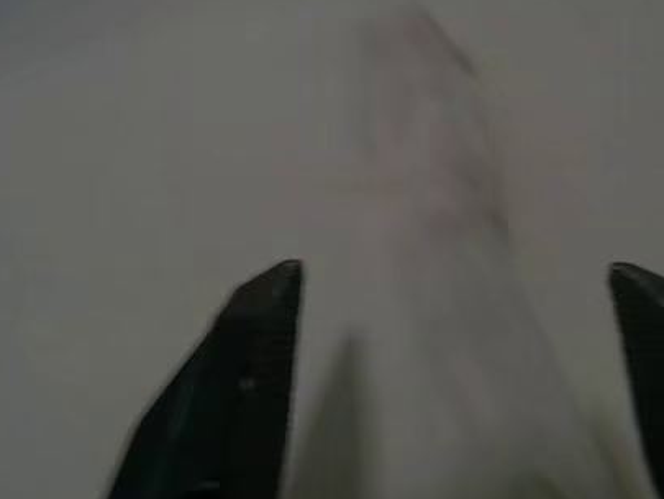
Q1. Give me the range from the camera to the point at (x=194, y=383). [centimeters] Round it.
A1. Around 8 centimeters.

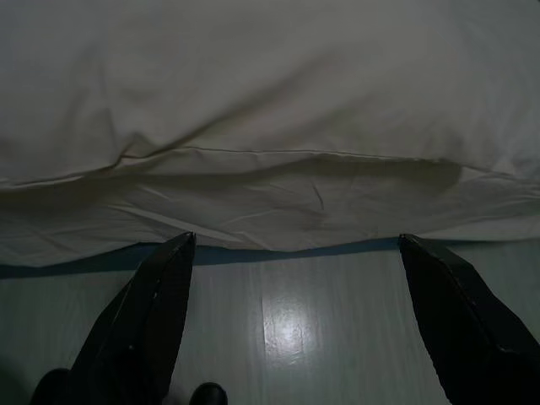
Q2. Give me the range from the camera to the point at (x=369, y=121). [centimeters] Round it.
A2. Around 26 centimeters.

